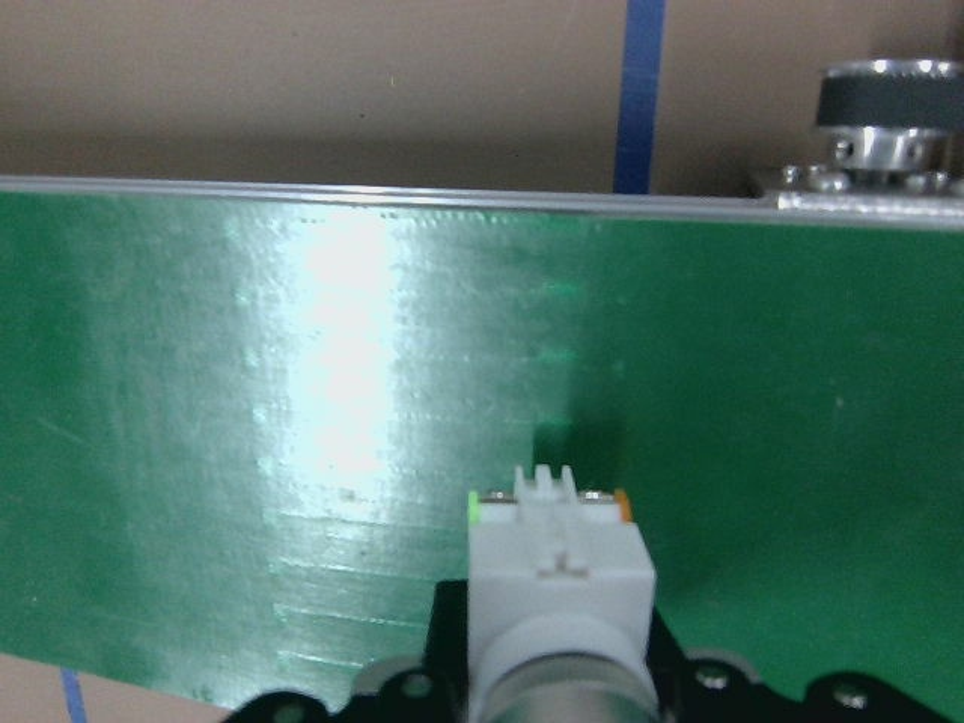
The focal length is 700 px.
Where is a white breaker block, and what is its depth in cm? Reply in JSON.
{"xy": [561, 568], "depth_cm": 12.3}
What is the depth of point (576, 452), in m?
0.155
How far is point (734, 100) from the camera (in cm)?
18.6
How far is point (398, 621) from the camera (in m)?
0.182
